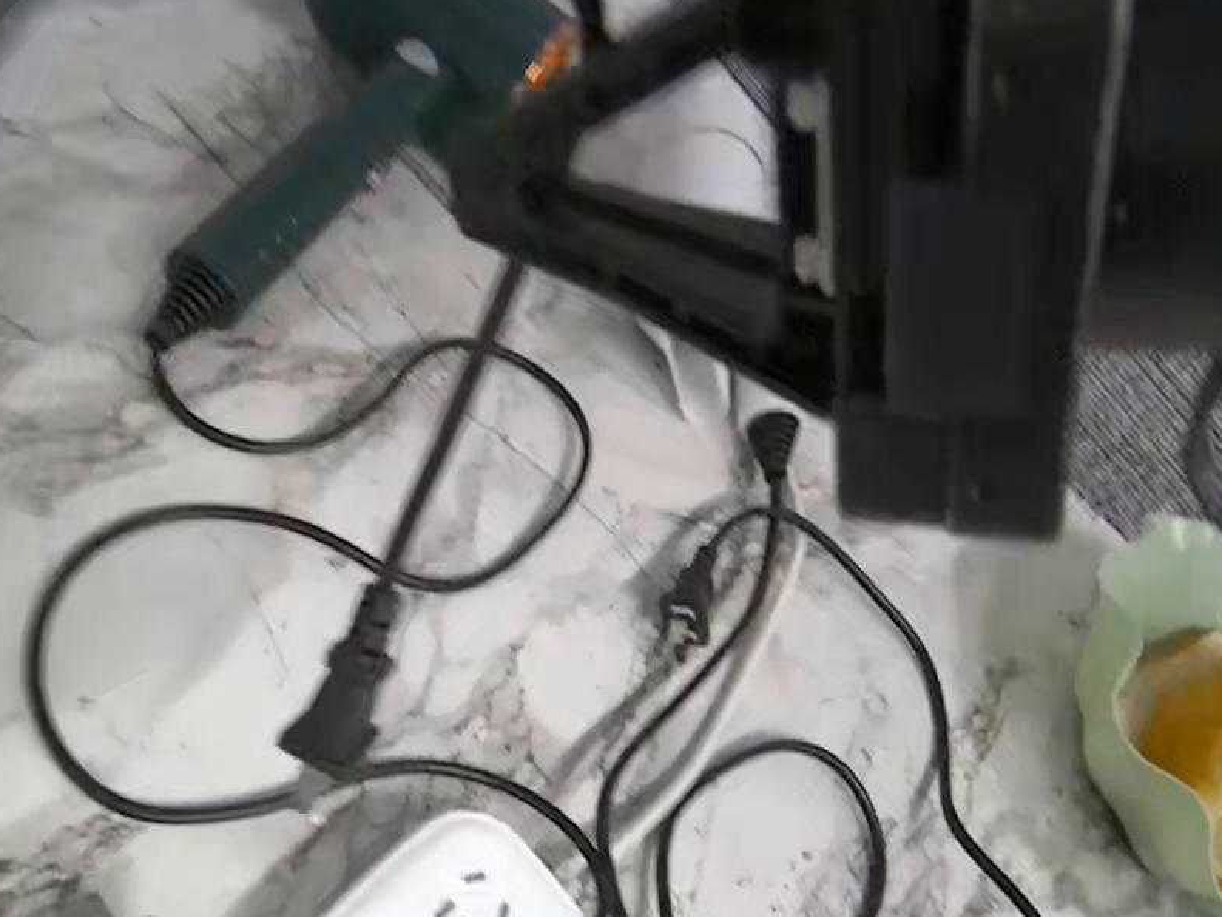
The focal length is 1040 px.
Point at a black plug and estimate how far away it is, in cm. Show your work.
Location: (329, 737)
Edge pixels: (310, 768), (395, 621)
Span in the image = √((395 - 310)² + (768 - 621)²) = 170 px
Real span ≈ 5.7 cm
Depth = focal length × real span / span in the image = 1040 × 5.7 / 170 = 34.9 cm
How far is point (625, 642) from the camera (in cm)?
40.6
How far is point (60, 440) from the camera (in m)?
0.336
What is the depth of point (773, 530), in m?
0.456
